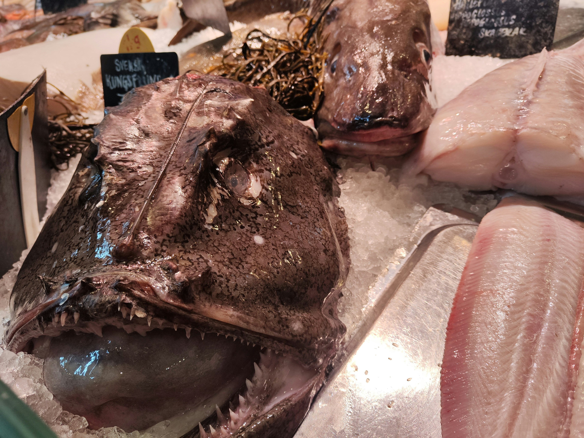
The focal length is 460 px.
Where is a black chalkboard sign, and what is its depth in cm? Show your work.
Position in the image: (134, 72)
Endpoints: (103, 82), (178, 58)
Size in pixels = √((178 − 103)² + (82 − 58)²) = 79 px
Physical size ≈ 10.0 cm
Depth = focal length × physical size / size in pixels = 460 × 10.0 / 79 = 58.2 cm
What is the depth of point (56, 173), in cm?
64.2
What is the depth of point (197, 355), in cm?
33.0
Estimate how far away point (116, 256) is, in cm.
30.6
